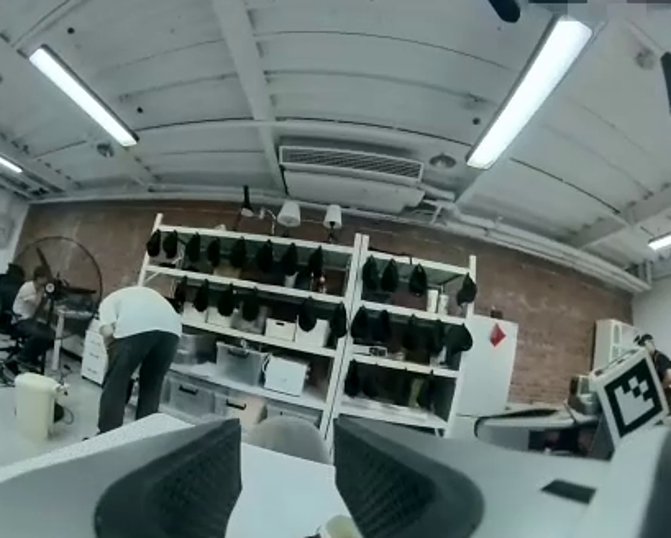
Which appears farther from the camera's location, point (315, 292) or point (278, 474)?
point (315, 292)

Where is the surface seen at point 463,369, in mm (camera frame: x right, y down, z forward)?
(1147, 849, 2005)

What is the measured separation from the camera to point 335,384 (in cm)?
192.1

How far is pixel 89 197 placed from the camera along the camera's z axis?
302.1 cm

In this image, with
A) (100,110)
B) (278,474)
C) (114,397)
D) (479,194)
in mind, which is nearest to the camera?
(278,474)

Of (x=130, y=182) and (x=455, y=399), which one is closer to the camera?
(x=455, y=399)

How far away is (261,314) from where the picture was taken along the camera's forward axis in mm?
2031

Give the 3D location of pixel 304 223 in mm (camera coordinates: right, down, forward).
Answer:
(-364, -546, 2953)

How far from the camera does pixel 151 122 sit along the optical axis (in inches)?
83.10

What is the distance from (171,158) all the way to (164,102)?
3.521 feet

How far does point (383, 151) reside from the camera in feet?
8.14

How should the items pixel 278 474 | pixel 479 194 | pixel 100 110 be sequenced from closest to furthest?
pixel 278 474, pixel 100 110, pixel 479 194

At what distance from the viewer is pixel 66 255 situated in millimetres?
2834

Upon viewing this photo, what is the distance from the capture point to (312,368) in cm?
242.0

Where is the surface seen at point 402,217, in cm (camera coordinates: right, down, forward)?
(78.4, -60.2, 290.2)

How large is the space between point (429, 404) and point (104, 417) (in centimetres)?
248.2

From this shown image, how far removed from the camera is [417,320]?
2088 millimetres

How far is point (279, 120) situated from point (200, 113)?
0.81 metres

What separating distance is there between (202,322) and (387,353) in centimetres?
173.8

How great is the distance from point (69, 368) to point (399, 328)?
419.5cm

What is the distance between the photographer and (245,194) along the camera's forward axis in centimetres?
240.7

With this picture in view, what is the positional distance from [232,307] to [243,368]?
1.806 ft

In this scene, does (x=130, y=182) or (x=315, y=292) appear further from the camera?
(x=130, y=182)
